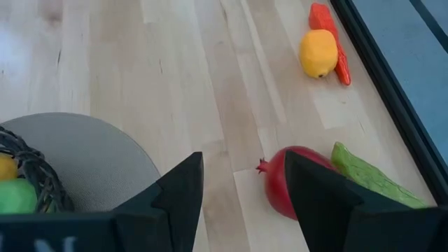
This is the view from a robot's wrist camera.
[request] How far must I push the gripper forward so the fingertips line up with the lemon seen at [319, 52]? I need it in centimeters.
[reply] I'd say 24.1 centimeters.
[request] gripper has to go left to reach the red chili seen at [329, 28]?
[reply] No.
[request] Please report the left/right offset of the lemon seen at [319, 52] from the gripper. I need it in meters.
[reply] 0.125 meters right, more or less.
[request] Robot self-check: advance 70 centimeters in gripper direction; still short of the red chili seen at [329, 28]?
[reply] No.
